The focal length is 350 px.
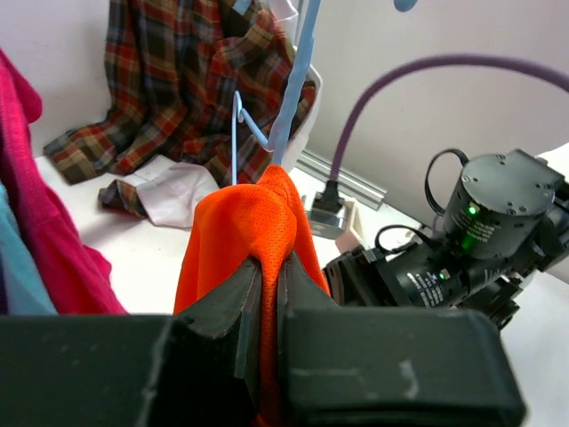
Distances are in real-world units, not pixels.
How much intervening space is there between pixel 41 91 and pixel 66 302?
1.877ft

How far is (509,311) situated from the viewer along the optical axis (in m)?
0.445

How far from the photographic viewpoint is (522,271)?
28.6 centimetres

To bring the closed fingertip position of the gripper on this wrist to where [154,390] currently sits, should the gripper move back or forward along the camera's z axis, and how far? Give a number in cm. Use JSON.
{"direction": "back", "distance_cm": 11.3}

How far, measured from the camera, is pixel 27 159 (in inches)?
8.99

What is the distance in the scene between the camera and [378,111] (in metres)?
0.752

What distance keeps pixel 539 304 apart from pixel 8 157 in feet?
2.691

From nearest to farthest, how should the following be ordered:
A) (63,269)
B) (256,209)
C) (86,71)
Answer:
(256,209)
(63,269)
(86,71)

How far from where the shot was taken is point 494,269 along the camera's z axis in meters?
0.266

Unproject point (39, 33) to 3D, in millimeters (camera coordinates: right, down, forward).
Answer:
(-431, -321, 599)

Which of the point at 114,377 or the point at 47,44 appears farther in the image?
the point at 47,44

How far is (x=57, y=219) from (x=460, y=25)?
676mm

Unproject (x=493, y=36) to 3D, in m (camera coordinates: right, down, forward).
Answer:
(0.351, -0.307, 0.583)

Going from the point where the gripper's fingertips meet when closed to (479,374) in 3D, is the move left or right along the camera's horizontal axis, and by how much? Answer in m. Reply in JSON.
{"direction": "right", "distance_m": 0.023}

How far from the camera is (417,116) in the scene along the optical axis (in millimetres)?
716

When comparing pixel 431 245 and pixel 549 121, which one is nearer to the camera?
pixel 431 245

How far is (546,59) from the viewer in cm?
56.5

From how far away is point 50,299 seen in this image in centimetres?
26.0

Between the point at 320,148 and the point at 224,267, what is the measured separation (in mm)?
749

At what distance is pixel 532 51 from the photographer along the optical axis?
1.861 ft

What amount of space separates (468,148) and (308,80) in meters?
0.398

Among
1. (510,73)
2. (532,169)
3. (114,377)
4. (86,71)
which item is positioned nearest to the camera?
(114,377)

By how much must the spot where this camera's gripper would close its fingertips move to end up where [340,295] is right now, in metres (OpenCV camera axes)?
(0.046, 0.041, 0.109)

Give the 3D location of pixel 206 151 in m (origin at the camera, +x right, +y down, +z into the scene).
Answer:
(-0.157, -0.130, 0.681)

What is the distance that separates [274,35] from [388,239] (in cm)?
45.0

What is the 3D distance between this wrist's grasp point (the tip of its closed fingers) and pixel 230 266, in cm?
2.0

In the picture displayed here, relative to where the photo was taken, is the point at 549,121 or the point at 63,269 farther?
the point at 549,121
